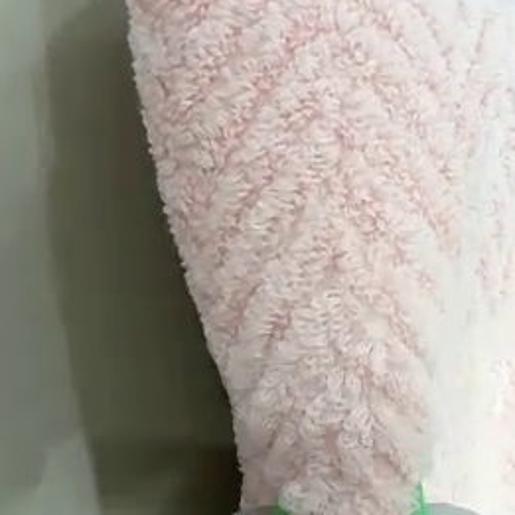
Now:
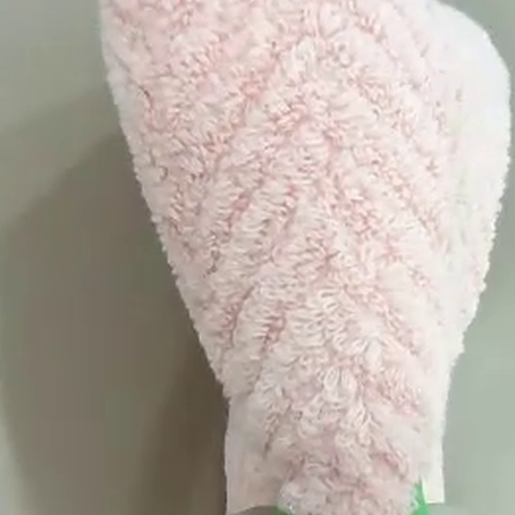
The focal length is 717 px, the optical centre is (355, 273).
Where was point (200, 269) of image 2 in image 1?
moved
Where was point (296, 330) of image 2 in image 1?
moved
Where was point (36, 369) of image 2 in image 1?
out of view
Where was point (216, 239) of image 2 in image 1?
moved
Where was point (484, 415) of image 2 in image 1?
out of view
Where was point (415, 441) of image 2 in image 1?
moved
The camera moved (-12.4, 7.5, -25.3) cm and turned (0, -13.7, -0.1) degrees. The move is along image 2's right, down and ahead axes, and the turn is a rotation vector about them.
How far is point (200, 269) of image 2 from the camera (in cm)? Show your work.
In image 1: it moved, so can't triangulate
Depth by eye ≈ 12.0 cm
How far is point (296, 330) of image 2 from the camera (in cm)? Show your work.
In image 1: it moved, so can't triangulate
Depth by eye ≈ 11.8 cm
